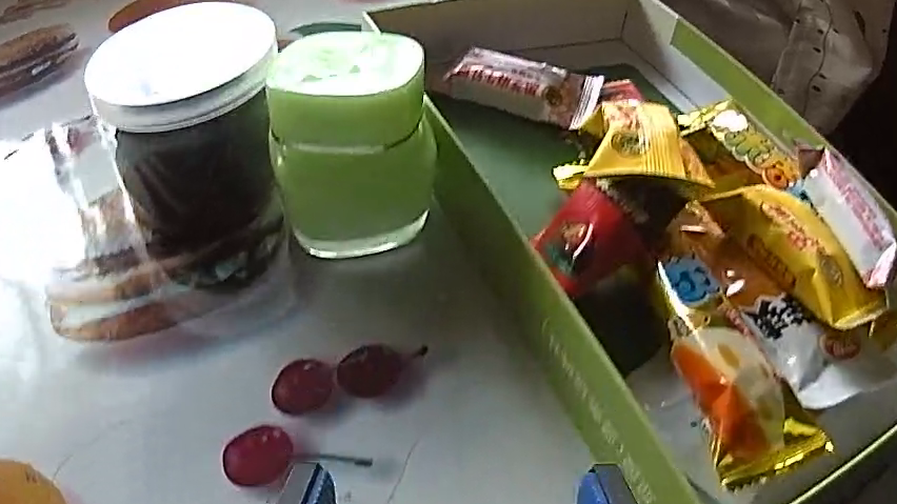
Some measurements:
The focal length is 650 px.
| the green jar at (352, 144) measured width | 5.0 cm |
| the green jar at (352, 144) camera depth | 18.3 cm |
